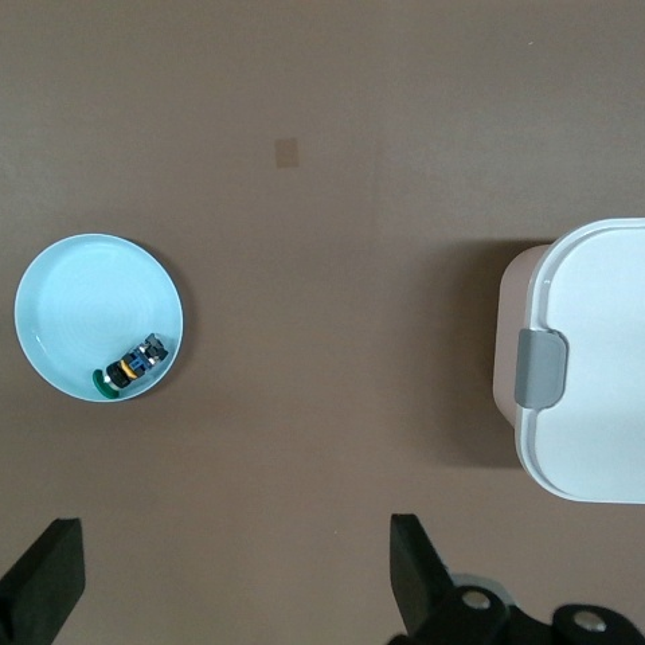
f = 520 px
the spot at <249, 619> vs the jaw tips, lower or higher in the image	lower
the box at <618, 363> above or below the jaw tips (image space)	above
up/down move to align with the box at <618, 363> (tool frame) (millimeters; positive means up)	12
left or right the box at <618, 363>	right
